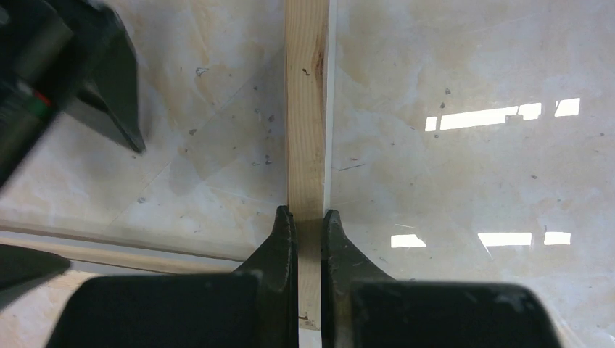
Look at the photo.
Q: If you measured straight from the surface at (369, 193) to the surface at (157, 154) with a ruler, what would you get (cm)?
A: Roughly 11.1 centimetres.
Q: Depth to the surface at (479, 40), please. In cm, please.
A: Roughly 11.6 centimetres.
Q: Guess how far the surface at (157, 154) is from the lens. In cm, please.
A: Roughly 16.4 centimetres.
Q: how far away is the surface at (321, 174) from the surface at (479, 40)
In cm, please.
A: Roughly 7.8 centimetres.
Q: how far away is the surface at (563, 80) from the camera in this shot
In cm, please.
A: Roughly 11.4 centimetres.
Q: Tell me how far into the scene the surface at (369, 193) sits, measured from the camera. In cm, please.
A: Roughly 14.6 centimetres.
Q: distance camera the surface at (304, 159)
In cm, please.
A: Roughly 12.9 centimetres.
